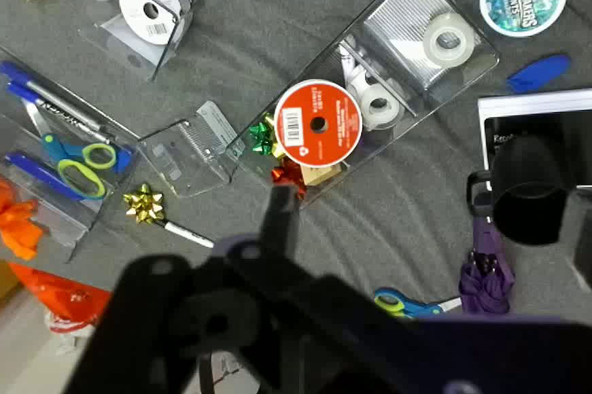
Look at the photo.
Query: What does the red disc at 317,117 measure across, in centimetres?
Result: I'd say 10 cm.
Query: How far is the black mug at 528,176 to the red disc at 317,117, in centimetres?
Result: They're about 24 cm apart.
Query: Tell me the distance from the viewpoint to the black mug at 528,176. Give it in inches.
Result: Roughly 19 in.
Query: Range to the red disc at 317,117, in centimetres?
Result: 57 cm from the camera.
